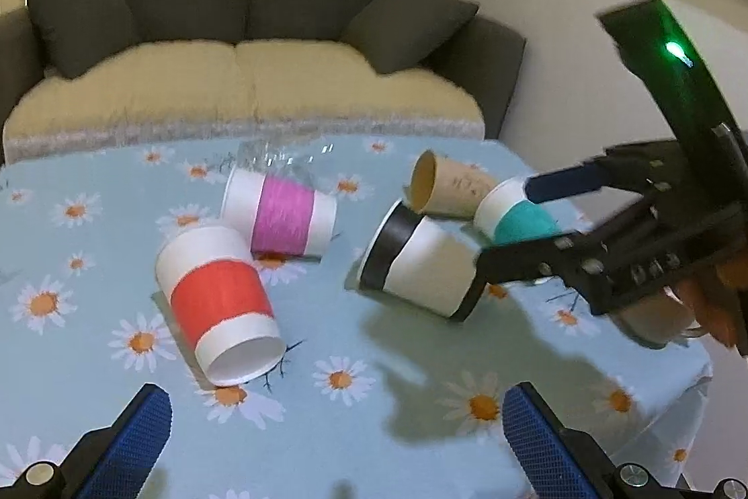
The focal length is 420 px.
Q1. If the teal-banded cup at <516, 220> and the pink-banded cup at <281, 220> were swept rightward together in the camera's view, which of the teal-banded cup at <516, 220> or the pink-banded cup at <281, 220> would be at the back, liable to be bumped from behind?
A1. The pink-banded cup.

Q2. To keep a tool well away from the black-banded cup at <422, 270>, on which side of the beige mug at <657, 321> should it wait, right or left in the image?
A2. Right.

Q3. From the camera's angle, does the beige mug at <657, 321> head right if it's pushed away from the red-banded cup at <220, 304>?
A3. Yes.

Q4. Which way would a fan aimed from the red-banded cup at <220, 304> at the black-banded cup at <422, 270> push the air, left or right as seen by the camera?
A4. Right.

